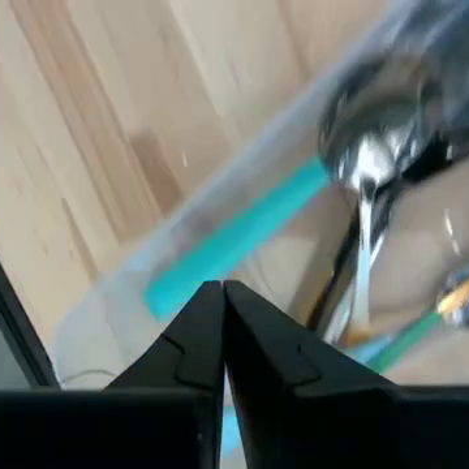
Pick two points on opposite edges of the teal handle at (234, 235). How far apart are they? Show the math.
Actual span ≈ 1.6 cm
Edges: (225, 223), (248, 253)
Apparent span = √((248 − 225)² + (253 − 223)²) = 38 px
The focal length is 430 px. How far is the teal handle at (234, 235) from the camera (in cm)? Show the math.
Distance from the camera = focal length × actual span ÷ apparent span = 430 × 1.6 ÷ 38 = 18.1 cm
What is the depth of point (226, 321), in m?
0.088
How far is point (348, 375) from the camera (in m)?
0.062
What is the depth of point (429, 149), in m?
0.133
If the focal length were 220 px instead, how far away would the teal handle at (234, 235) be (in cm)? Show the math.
Distance from the camera = focal length × actual span ÷ apparent span = 220 × 1.6 ÷ 38 = 9.3 cm
